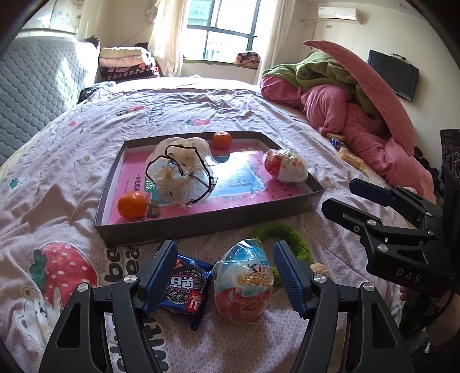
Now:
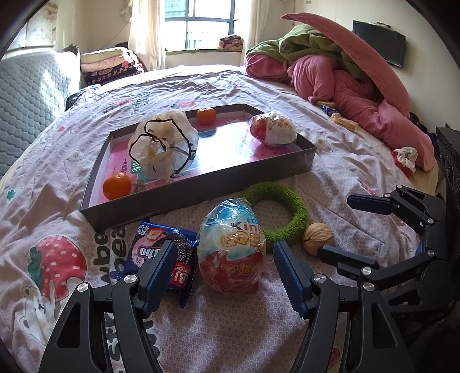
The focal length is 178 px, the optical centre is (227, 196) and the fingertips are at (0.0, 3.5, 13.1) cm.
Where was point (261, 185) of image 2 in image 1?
[271, 224]
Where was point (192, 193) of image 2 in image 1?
[207, 224]
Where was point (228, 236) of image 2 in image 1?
[245, 276]
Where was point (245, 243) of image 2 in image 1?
[258, 283]
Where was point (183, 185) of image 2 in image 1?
[199, 216]
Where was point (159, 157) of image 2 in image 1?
[177, 183]
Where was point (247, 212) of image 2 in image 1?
[261, 254]
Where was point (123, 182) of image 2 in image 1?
[139, 204]
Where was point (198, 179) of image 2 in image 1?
[214, 213]
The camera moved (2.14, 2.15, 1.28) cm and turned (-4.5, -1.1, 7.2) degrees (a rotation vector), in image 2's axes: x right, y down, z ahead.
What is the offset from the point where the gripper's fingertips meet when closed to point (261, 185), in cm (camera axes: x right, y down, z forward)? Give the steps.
In image 1: (271, 224)
Lens distortion: too large to triangulate
Estimated depth ≈ 19.0 cm
Right of the camera = (x - centre x) * depth / focal length = (261 - 227) * 19.0 / 178 = 3.6 cm
Down from the camera = (y - centre y) * depth / focal length = (185 - 196) * 19.0 / 178 = -1.2 cm
From the fingertips = (right, down, depth) - fingertips = (3.6, -1.2, 19.0) - (0.0, 3.5, 13.1) = (3.6, -4.7, 5.9) cm
Between the fingers? no
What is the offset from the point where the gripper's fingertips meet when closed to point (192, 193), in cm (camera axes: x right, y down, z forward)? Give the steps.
In image 1: (207, 224)
Lens distortion: small
Corrected for the turn = (207, 224) rotated by (4.5, 1.1, -7.2) degrees = (213, 212)
Shift in x = 213 - 192 = 21 px
Pixels from centre = 213 - 227 = -14 px
Depth = (focal length * move right - pixels from centre * move ahead) / shift = (178 * 2.14 - (-14) * 1.28) / 21 = (380.92 - (-17.92)) / 21 = 398.84 / 21 = 19.0 cm
Right of the camera = (x - centre x) * depth / focal length = (192 - 227) * 19.0 / 178 = -3.7 cm
Down from the camera = (y - centre y) * depth / focal length = (193 - 196) * 19.0 / 178 = -0.3 cm
From the fingertips = (right, down, depth) - fingertips = (-3.7, -0.3, 19.0) - (0.0, 3.5, 13.1) = (-3.7, -3.8, 5.9) cm
Between the fingers? no
